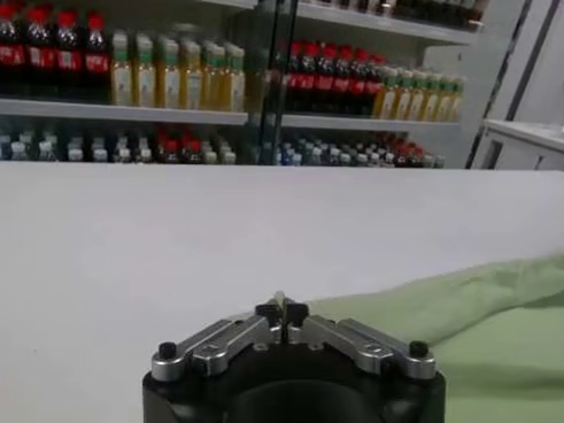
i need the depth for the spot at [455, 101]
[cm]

166.3 centimeters

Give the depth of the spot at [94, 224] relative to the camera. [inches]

15.0 inches

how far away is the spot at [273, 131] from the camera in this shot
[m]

1.282 meters

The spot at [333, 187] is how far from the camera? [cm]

59.1 centimeters

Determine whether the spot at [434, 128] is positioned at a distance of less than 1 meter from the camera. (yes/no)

no

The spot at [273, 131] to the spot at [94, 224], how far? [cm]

95.8 centimeters

